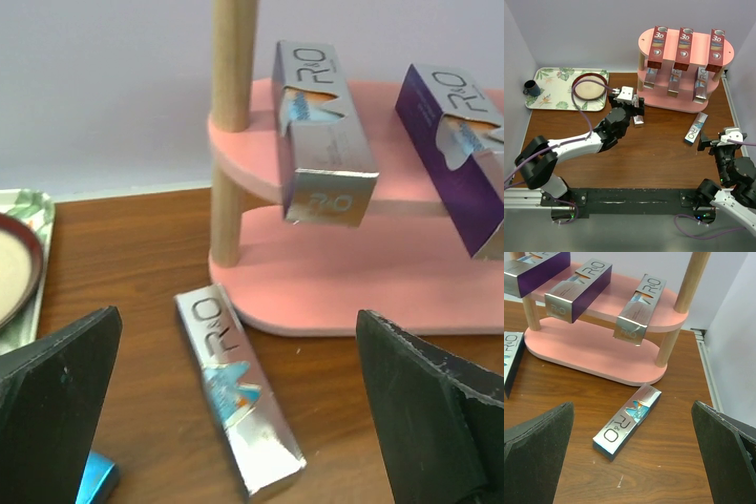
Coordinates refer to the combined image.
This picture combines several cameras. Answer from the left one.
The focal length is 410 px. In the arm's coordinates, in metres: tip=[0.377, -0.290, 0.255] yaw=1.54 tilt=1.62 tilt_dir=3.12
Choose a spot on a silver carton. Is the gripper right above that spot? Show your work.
Silver carton: pixel (236, 403)
Spot straight below the gripper: (224, 500)
Gap right in the picture ~ 0.006 m
Gap up in the picture ~ 0.060 m
Picture right, in the arm's axes = (cos(yaw), sin(yaw)) = (cos(1.54), sin(1.54)) = (0.031, 1.000)
Picture up, in the arm's axes = (-sin(yaw), cos(yaw)) = (-1.000, 0.031)
Move = gap right * picture right + gap up * picture up = 0.006 * (0.031, 1.000) + 0.060 * (-1.000, 0.031) = (-0.060, 0.008) m
Goal = tip + move = (0.377, -0.290) + (-0.060, 0.008) = (0.317, -0.282) m
Length of the move = sqrt((-0.060)**2 + 0.008**2) = 0.061 m
Lined up (within 0.02 m)? 0.061 >= 0.02, so no
